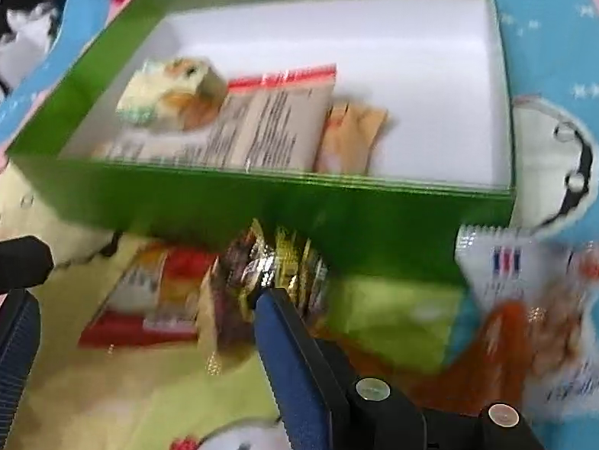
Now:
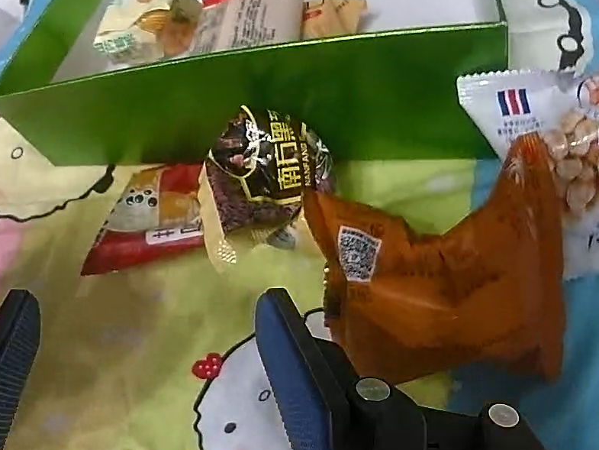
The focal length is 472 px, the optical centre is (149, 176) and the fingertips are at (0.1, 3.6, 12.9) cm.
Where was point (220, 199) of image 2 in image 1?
[218, 312]
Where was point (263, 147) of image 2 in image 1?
[265, 268]
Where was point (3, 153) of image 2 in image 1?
[13, 197]
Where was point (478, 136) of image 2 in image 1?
[468, 285]
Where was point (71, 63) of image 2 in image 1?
[92, 121]
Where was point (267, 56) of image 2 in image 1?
[283, 181]
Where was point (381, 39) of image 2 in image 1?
[395, 188]
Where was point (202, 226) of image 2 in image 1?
[198, 321]
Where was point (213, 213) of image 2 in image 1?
[209, 321]
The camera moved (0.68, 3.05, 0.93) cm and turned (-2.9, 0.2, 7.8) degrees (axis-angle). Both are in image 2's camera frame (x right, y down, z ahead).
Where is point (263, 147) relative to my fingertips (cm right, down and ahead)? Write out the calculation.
Match in image 1: (265, 268)
Lens distortion: small
Corrected for the turn = (265, 268) rotated by (2.9, -0.2, -7.8) degrees = (272, 227)
Shift in y = 227 − 147 = 80 px
Pixels from centre = 227 − 176 = 51 px
Depth = (focal length × move down − pixels from centre × move ahead) / shift = (472 × 3.05 − 51 × 0.93) / 80 = (1439.6 − 47.43) / 80 = 1392.17 / 80 = 17.4 cm
Right of the camera = (x − centre x) × depth / focal length = (263 − 149) × 17.4 / 472 = 4.2 cm
Down from the camera = (y − centre y) × depth / focal length = (147 − 176) × 17.4 / 472 = -1.1 cm
From the fingertips = (right, down, depth) − fingertips = (4.2, -1.1, 17.4) − (0.1, 3.6, 12.9) = (4.1, -4.7, 4.5) cm
Between the fingers? no
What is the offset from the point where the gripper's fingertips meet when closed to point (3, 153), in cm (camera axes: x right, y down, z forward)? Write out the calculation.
Match in image 1: (13, 197)
Lens distortion: too large to triangulate
Depth ≈ 34.3 cm
Right of the camera ≈ -11.0 cm
Down from the camera ≈ -1.8 cm
From the fingertips = (right, down, depth) − fingertips = (-11.0, -1.8, 34.3) − (0.1, 3.6, 12.9) = (-11.1, -5.4, 21.4) cm
Between the fingers? no
